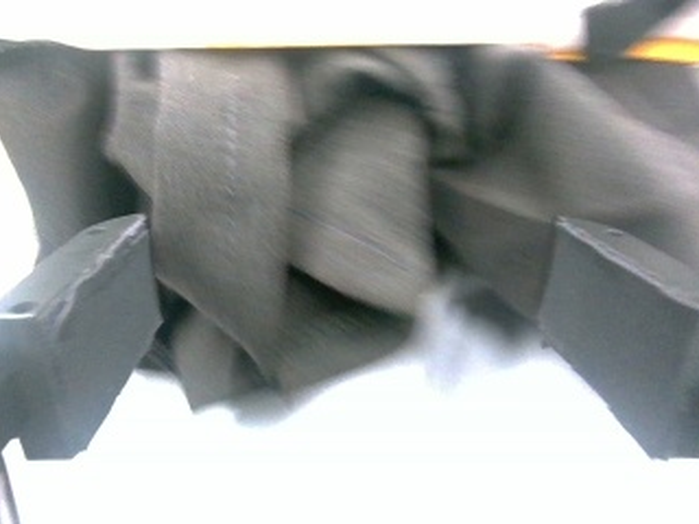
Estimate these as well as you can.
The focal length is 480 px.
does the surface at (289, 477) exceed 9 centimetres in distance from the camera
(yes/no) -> Yes.
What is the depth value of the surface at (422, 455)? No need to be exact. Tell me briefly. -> About 15 centimetres from the camera.
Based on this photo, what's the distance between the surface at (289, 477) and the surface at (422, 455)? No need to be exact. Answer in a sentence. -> That's roughly 4 centimetres.
